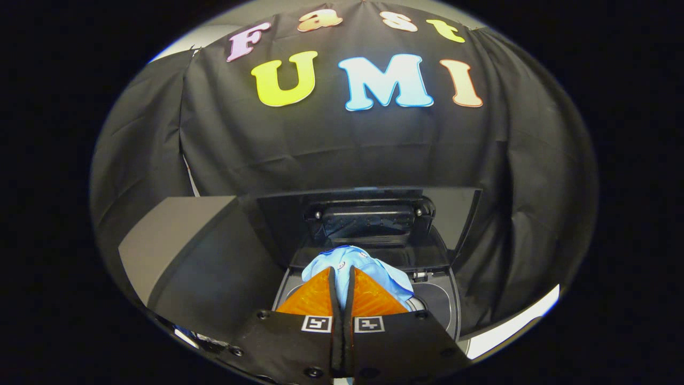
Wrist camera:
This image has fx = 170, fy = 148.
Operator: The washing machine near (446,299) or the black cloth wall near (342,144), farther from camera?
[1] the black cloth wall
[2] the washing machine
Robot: 1
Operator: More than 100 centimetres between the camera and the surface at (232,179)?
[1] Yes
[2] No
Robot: 2
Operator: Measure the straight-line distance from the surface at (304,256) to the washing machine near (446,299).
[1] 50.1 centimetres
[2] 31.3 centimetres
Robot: 2
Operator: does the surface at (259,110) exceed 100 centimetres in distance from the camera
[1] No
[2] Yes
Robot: 1
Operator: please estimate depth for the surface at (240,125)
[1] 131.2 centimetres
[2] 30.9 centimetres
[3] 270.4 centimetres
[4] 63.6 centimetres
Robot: 4
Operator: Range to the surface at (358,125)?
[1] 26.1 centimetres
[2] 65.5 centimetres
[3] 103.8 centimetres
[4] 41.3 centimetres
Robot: 2
